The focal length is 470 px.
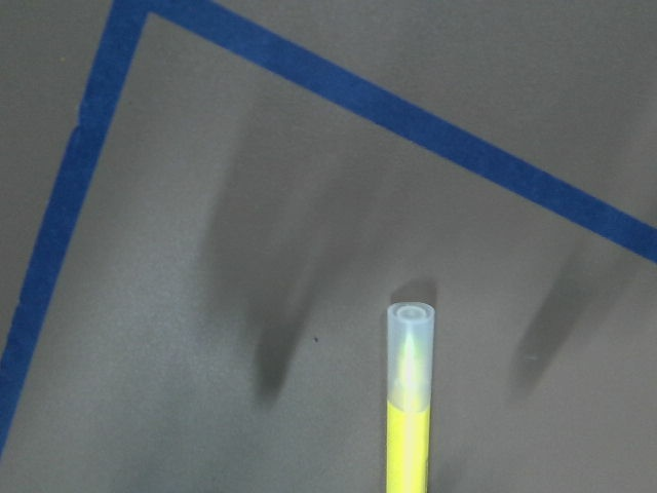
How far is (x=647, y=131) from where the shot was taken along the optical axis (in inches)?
5.88

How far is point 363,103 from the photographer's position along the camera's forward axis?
145 millimetres

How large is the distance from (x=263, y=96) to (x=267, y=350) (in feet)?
0.288

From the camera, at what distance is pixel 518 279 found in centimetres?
16.4

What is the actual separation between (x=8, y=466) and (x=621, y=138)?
0.252 m

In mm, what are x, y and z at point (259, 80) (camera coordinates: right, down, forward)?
(-21, -49, 142)

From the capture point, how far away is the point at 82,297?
0.163m

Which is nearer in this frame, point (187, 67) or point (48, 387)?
point (187, 67)

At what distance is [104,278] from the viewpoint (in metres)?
0.161

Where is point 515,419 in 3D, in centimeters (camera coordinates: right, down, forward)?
(7.2, 6.7, 18.2)

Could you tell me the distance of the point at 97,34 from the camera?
13.7 cm

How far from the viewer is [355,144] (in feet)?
0.487

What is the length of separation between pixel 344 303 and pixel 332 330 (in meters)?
0.011

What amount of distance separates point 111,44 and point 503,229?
135 millimetres

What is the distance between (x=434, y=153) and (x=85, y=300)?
127mm

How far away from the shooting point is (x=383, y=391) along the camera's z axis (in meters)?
0.178

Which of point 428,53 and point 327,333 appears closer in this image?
point 428,53

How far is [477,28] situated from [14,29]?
0.442 feet

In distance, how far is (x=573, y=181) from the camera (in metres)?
0.154

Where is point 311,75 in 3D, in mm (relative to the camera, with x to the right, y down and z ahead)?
(-5, -51, 142)
